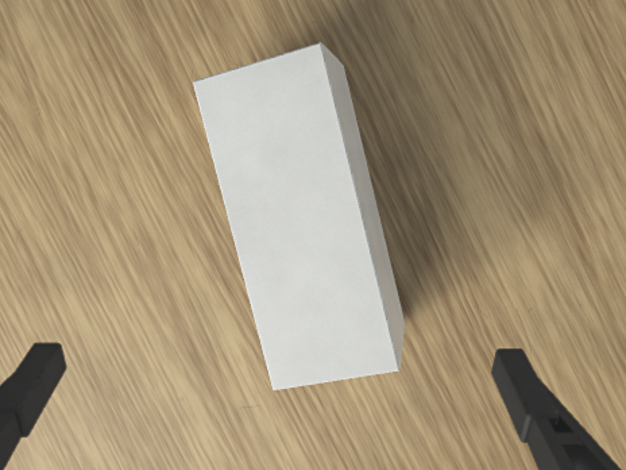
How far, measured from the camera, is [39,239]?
0.382 meters

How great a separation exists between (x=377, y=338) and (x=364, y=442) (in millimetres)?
125

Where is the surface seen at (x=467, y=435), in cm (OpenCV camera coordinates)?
(9.7, 12.6, 34.4)

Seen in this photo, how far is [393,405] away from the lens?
1.149ft

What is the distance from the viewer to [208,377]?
37.3 cm

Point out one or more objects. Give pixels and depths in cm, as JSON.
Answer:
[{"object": "box", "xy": [304, 218], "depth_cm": 26.4}]

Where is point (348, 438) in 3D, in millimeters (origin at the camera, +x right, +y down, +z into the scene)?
(23, 133, 360)

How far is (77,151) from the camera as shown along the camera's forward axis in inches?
14.40

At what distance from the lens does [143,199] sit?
36.2 cm

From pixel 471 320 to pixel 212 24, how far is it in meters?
0.243

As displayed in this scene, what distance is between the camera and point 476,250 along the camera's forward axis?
1.064ft

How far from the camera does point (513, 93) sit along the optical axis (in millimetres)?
306

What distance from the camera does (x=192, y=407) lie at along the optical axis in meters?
0.379
